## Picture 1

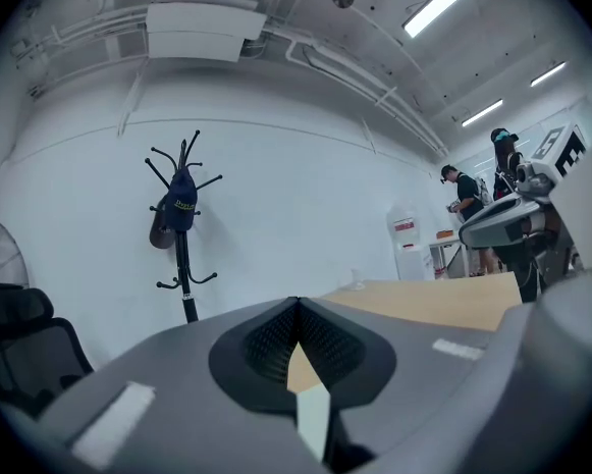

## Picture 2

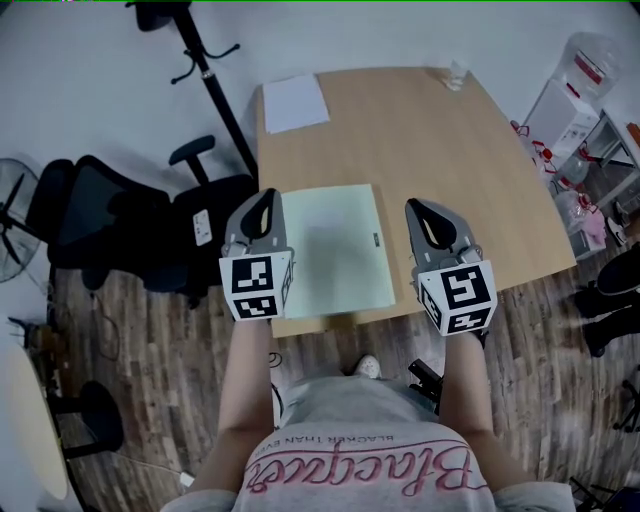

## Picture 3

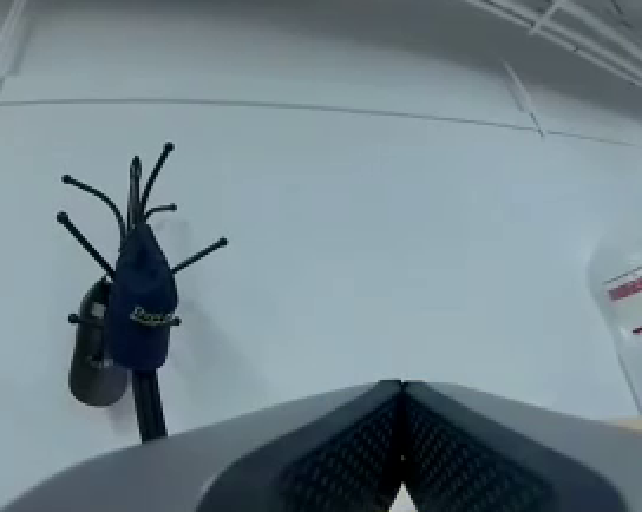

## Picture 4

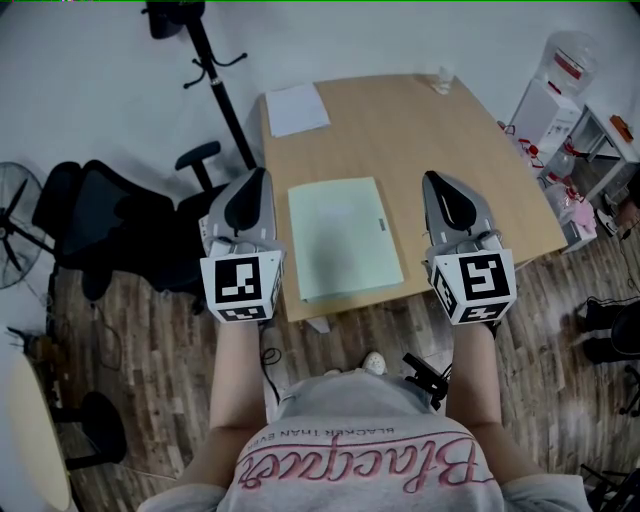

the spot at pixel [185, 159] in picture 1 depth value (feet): 2
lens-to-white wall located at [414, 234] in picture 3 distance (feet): 4
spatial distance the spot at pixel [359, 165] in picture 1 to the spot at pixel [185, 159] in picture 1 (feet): 5
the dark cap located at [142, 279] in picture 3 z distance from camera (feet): 2
